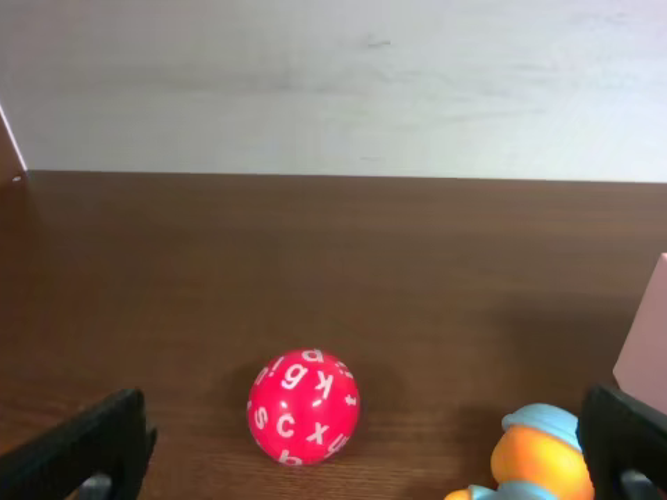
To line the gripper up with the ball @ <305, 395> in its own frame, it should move 3 centimetres to the left and 10 centimetres down.
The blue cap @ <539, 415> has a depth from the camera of 24 centimetres.
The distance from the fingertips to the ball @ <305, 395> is 15 centimetres.
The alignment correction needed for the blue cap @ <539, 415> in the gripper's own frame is 9 centimetres to the right and 11 centimetres down.
